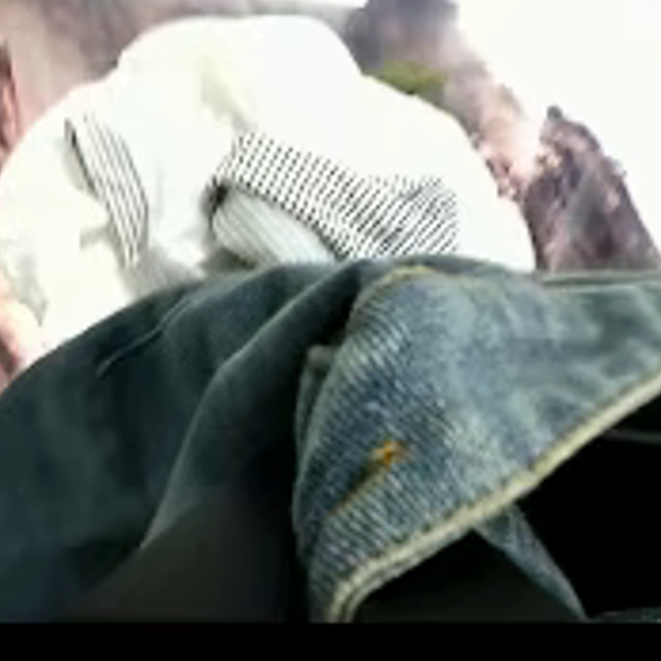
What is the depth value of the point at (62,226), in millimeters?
496mm.
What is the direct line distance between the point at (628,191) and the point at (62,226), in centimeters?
41.7cm.
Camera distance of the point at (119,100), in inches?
20.6in.
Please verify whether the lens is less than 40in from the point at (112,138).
Yes.
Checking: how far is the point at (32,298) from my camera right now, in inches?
18.8in.
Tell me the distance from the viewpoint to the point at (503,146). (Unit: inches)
26.0in.
